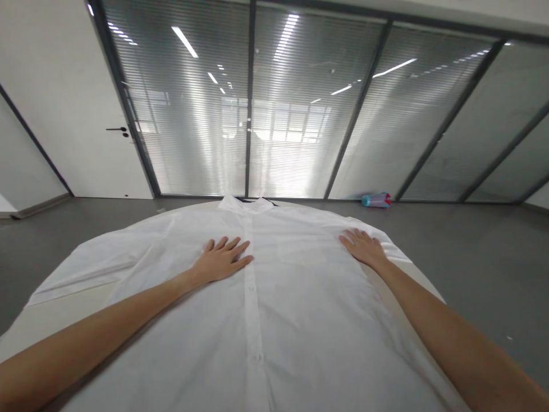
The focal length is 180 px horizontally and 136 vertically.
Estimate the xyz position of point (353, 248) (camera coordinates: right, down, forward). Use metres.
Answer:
(0.203, 0.147, 0.479)

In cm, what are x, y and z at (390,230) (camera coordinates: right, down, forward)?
(147.7, 41.9, 238.2)

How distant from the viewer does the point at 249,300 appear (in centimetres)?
31.5

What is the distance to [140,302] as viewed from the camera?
0.280 m

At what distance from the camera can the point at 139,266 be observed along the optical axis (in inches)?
14.87

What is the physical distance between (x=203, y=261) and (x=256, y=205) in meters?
0.320

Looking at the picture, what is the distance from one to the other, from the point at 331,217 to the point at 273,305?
40.5 centimetres

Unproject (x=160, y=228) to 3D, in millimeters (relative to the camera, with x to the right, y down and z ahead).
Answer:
(-318, 81, 489)

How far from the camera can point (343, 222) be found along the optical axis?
0.603 meters

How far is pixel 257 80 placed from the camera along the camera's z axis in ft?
10.514

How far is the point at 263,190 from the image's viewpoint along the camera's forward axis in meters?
3.444

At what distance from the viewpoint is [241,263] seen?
40.2 cm

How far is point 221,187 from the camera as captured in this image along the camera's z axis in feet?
17.580

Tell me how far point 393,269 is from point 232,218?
0.441 meters

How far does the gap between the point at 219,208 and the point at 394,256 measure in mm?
535

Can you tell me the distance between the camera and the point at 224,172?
5437mm
